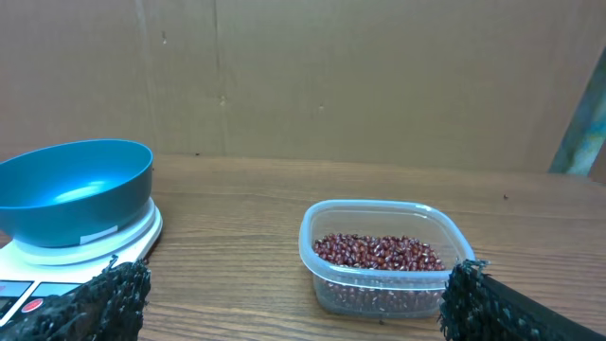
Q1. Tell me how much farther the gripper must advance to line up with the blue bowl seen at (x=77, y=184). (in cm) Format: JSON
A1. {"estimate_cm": 28.5}

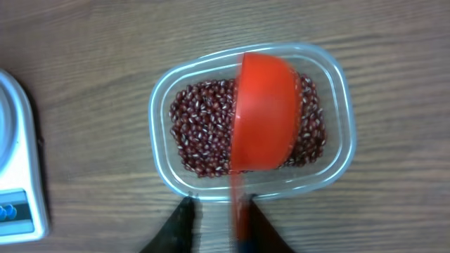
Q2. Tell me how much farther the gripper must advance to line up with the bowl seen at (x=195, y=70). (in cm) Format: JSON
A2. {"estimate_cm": 11.8}

